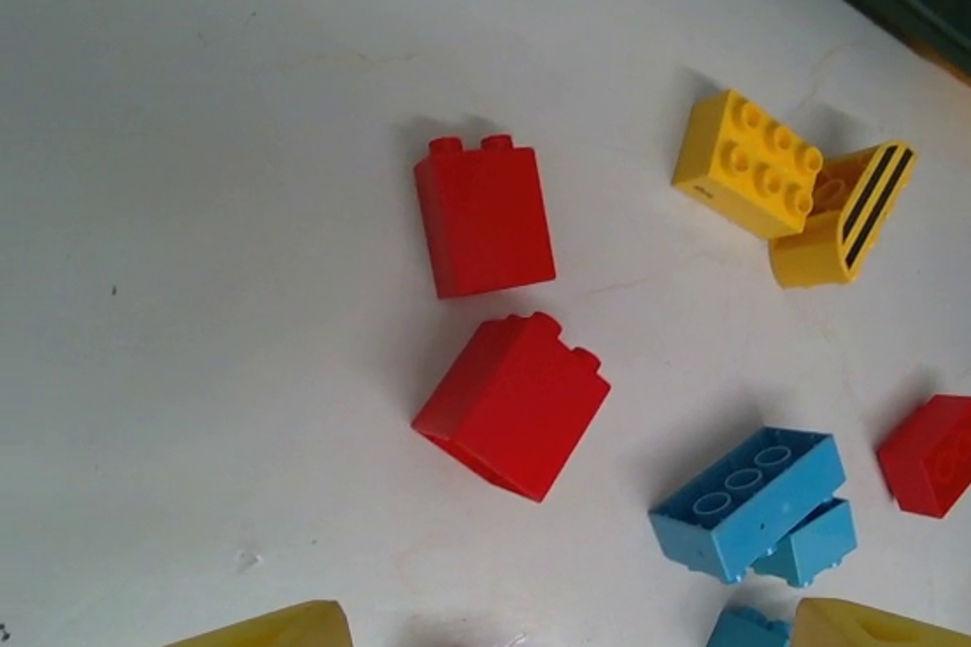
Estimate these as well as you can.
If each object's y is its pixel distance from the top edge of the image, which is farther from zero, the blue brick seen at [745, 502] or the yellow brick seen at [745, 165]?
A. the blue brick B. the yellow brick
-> A. the blue brick
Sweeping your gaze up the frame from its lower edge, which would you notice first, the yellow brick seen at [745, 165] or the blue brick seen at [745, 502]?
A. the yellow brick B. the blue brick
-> B. the blue brick
